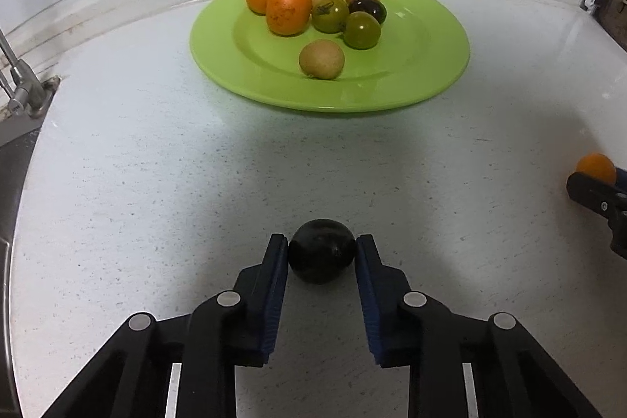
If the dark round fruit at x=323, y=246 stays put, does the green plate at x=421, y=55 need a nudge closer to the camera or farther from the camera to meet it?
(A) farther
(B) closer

B

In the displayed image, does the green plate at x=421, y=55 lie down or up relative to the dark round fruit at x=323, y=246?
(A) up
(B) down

A

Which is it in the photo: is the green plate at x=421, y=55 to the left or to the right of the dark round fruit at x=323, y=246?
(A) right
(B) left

A

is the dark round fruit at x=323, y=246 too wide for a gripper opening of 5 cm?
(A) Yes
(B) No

B

